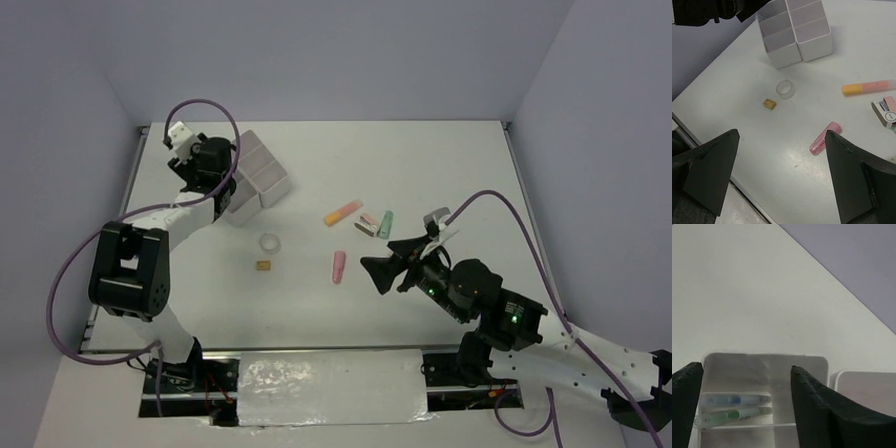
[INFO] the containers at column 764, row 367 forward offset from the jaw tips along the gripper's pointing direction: 2.1 centimetres.
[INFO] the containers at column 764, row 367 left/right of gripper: Right.
